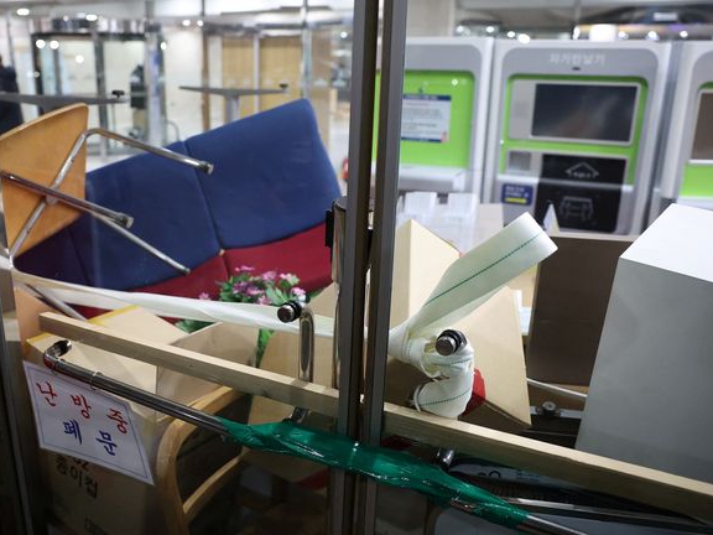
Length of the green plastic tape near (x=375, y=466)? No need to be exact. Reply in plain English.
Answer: Lengthwise, the green plastic tape near (x=375, y=466) comes in at around 0.5 metres.
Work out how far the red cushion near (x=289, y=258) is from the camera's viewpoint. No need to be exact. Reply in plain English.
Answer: The camera is separated from the red cushion near (x=289, y=258) by 2.8 metres.
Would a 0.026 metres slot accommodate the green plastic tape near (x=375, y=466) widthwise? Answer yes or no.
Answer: No.
